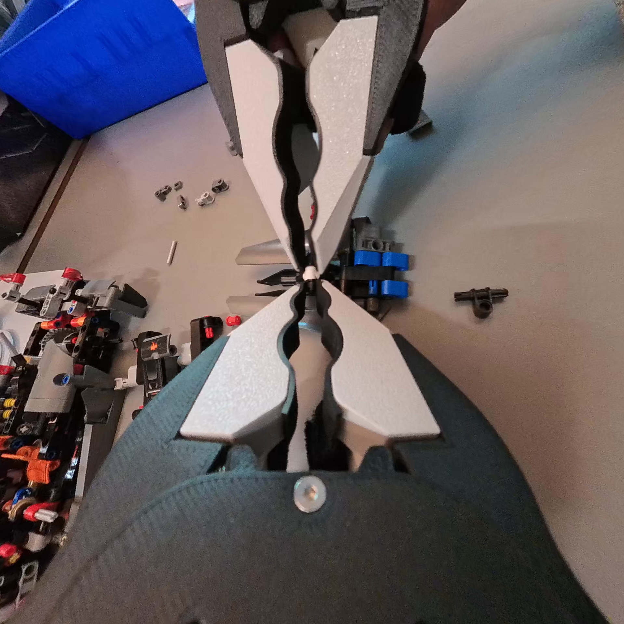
Depth-wise, pixel (449, 194) or pixel (582, 324): which comes first?
1: pixel (582, 324)
2: pixel (449, 194)
1: pixel (582, 324)
So how much further back is pixel (30, 494) than pixel (307, 415), then in m?
0.023 metres
Please determine whether pixel (584, 106) is closer to the camera than pixel (112, 122).
1: Yes
2: No
1: Yes
How far back from the lens is pixel (306, 358)?
1: 0.324 metres
2: 0.164 metres
3: 0.083 metres
2: 0.164 metres
